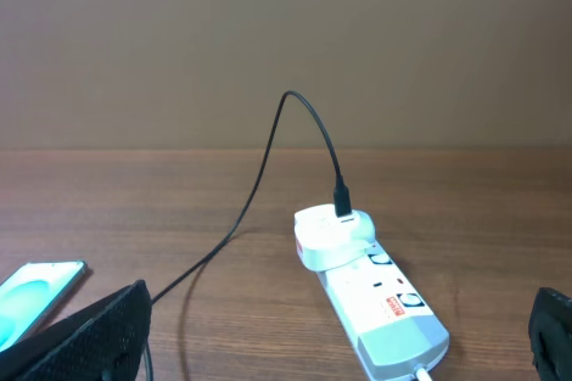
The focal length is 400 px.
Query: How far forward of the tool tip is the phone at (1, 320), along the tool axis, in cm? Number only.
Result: 16.9
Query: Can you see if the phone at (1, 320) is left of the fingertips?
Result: Yes.
